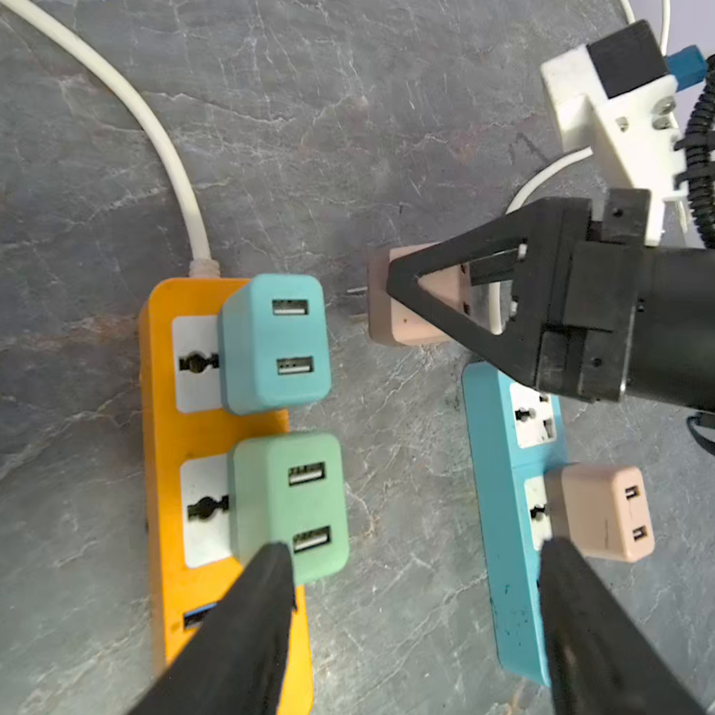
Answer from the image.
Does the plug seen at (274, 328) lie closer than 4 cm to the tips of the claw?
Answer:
No.
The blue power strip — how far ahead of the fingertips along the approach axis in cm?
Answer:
13.2 cm.
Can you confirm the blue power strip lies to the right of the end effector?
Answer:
Yes.
